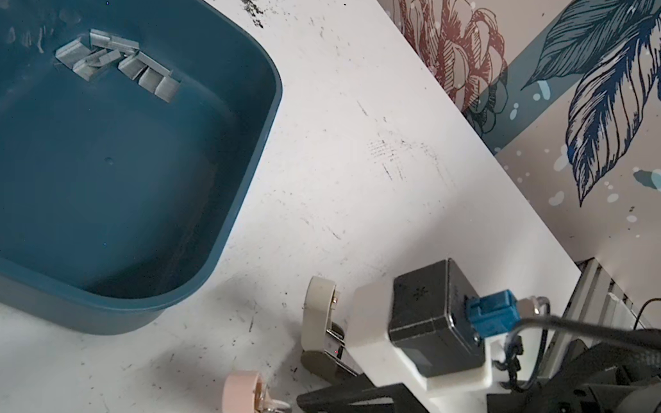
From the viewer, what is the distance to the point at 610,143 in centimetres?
61.2

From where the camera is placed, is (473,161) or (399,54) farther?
(399,54)

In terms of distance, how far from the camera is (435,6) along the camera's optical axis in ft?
2.349

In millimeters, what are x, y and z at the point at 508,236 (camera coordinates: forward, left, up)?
(560, -233, -39)

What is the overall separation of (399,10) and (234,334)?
0.634 metres

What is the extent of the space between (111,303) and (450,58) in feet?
2.172

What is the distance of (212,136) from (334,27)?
0.971 feet

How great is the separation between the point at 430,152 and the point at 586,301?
296mm

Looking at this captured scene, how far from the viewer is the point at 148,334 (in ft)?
0.845

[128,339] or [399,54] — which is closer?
[128,339]

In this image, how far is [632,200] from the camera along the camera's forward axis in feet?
2.021

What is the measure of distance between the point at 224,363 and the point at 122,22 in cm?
26.0

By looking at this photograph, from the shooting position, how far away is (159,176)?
31.9 centimetres

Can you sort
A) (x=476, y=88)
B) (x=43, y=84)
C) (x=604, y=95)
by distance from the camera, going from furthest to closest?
1. (x=476, y=88)
2. (x=604, y=95)
3. (x=43, y=84)

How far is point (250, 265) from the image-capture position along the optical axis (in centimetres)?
32.3

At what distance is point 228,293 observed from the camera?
0.300 m

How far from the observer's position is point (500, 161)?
28.47 inches

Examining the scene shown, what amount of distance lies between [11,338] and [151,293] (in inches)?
2.82

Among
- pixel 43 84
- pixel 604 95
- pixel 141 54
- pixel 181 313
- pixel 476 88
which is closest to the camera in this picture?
pixel 181 313

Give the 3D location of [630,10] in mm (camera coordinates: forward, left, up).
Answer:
(557, -375, 226)

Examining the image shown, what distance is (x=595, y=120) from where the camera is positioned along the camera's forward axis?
2.020 ft

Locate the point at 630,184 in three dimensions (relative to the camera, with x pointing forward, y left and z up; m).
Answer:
(0.611, -0.426, 0.027)

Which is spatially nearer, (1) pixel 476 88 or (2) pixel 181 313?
(2) pixel 181 313
